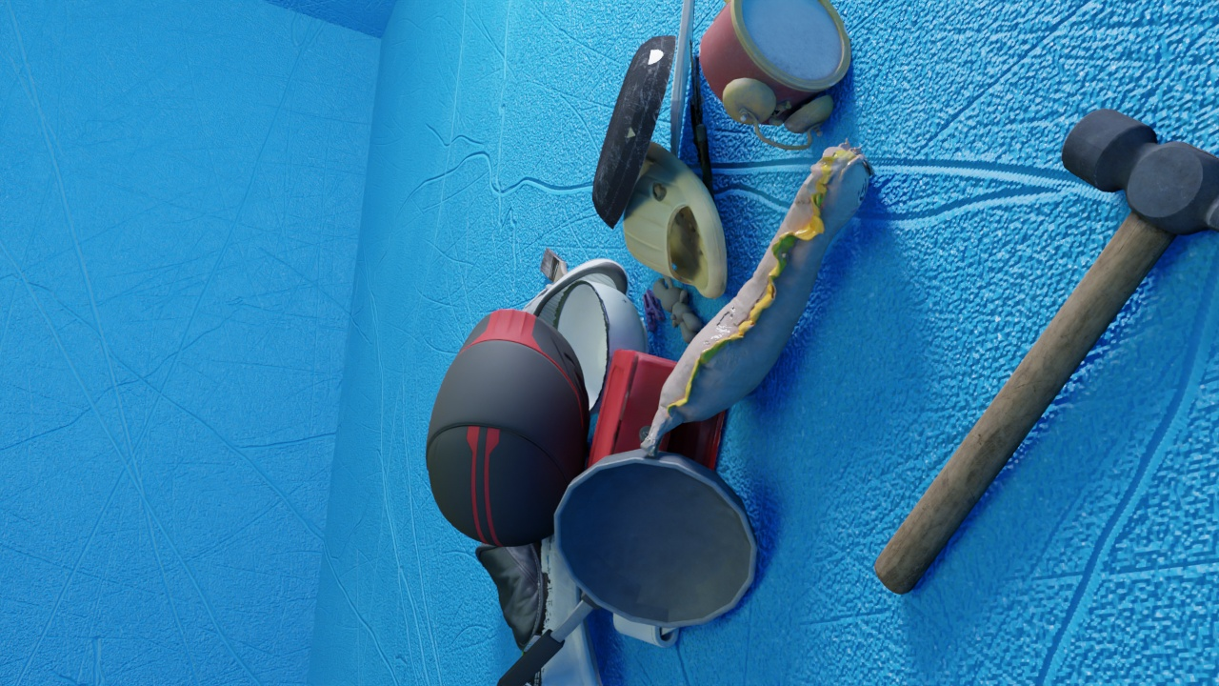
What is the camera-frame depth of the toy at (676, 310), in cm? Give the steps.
Edges: (659, 278), (695, 336)
Physical size across the view ≈ 7.2 cm
Size in the image = √((695 - 659)² + (336 - 278)²) = 68 px
Focal length ≈ 870 px
Distance from the camera = focal length × physical size / size in the image = 870 × 7.2 / 68 = 92.1 cm
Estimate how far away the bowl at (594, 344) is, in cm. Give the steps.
Edges: (583, 279), (593, 412)
Physical size across the view ≈ 15.2 cm
Size in the image = √((593 - 583)² + (412 - 279)²) = 133 px
Distance from the camera = focal length × physical size / size in the image = 870 × 15.2 / 133 = 99.4 cm
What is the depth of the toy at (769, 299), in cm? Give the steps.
Edges: (861, 153), (651, 455)
Physical size across the view ≈ 29.5 cm
Size in the image = √((861 - 651)² + (455 - 153)²) = 368 px
Distance from the camera = focal length × physical size / size in the image = 870 × 29.5 / 368 = 69.7 cm
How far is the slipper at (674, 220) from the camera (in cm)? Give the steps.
Edges: (651, 143), (717, 297)
Physical size across the view ≈ 17.4 cm
Size in the image = √((717 - 651)² + (297 - 143)²) = 168 px
Distance from the camera = focal length × physical size / size in the image = 870 × 17.4 / 168 = 90.1 cm
